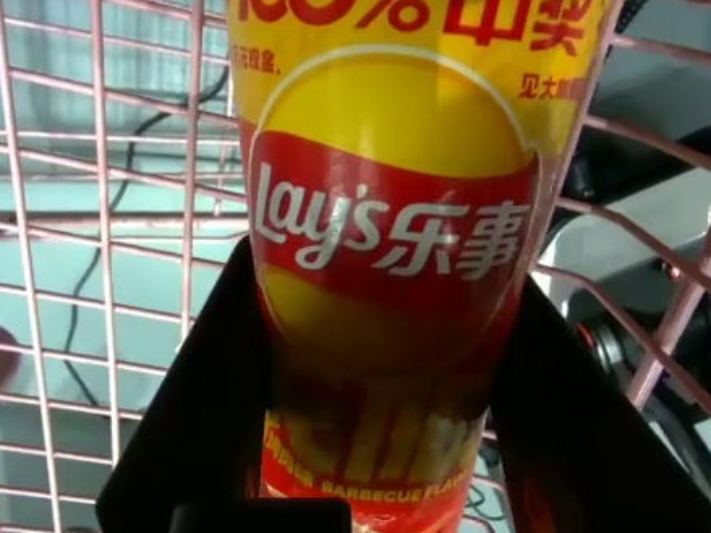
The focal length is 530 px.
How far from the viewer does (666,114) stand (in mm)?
787

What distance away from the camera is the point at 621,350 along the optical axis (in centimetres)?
71.4

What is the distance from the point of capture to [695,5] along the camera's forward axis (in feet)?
2.380

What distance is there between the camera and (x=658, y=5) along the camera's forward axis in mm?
716

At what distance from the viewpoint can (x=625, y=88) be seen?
0.764m

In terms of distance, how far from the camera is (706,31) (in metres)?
0.739

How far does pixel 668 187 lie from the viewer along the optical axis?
59.6cm

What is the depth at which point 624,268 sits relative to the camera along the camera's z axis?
2.118 feet

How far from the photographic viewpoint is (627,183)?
0.618m
